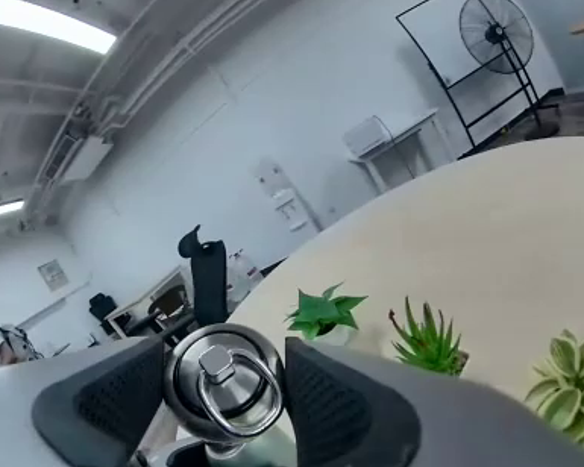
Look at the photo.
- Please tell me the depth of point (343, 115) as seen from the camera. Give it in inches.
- Estimated at 93.9 in.
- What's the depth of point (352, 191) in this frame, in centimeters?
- It's about 262.4 cm away.
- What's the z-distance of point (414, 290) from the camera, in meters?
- The camera is 0.368 m from point (414, 290).
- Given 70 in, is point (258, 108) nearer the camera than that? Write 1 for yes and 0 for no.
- 0
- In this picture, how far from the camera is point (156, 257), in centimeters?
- Close to 303.7 cm.
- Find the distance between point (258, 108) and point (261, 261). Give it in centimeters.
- Estimated: 186.6 cm.
